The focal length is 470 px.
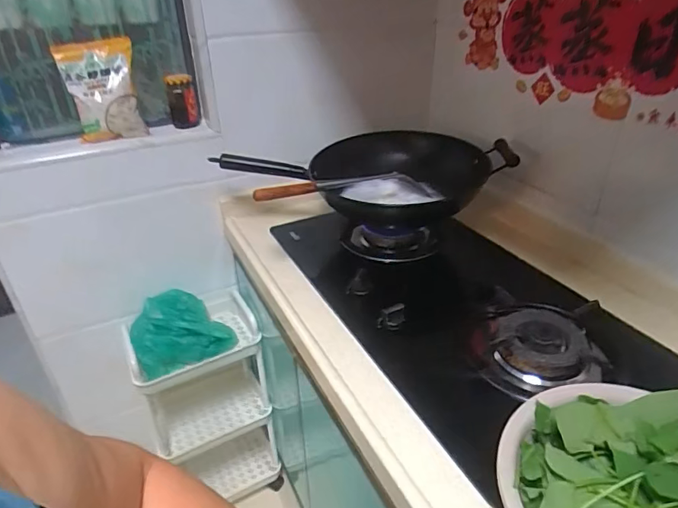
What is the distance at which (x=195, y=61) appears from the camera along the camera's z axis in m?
1.067

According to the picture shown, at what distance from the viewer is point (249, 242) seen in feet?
3.522

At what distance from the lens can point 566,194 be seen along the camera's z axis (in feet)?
3.292

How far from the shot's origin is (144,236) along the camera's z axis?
1204 mm

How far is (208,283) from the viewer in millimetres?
1262

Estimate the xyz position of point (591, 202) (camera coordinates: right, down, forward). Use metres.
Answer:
(0.511, -0.105, 0.950)

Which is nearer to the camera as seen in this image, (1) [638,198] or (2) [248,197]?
(1) [638,198]

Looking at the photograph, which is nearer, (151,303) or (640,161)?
(640,161)

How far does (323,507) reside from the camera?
136.3cm

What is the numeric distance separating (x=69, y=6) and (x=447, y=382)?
3.745ft

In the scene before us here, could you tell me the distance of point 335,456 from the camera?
1.407 m

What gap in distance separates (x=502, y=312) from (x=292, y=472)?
3.137 feet

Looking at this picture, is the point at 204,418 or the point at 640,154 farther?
the point at 204,418

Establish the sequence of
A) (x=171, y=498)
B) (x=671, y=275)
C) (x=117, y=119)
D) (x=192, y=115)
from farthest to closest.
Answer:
(x=192, y=115)
(x=117, y=119)
(x=671, y=275)
(x=171, y=498)

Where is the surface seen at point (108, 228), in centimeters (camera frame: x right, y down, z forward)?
(-58.5, -6.4, 118.9)

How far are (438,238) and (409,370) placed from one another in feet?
0.984

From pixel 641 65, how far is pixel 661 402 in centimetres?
59.6

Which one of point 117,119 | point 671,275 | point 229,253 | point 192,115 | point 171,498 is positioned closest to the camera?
point 171,498

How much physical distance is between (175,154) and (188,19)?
0.957ft

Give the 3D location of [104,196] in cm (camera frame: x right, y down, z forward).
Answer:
(-58.2, -14.2, 116.5)

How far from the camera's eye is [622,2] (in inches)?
32.42

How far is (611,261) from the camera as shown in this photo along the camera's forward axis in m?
0.921

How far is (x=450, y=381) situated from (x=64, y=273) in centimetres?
102.3
